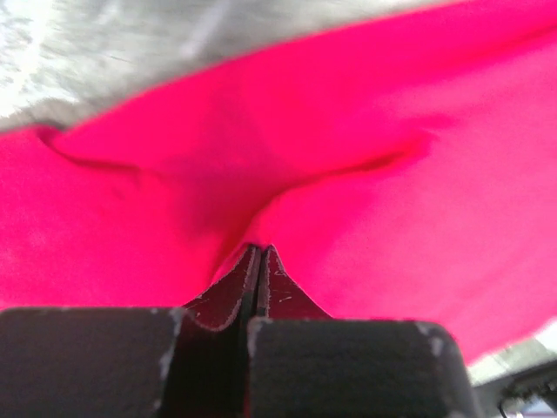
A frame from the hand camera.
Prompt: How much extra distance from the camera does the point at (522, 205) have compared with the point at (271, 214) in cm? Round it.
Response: 7

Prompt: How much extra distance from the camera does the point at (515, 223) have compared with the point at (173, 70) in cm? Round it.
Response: 13

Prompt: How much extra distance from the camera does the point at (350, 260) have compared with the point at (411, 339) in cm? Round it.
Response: 19

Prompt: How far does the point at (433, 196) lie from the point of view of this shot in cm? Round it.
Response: 21

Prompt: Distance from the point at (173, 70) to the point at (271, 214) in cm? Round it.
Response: 8

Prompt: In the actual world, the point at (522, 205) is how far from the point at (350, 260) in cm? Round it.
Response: 14

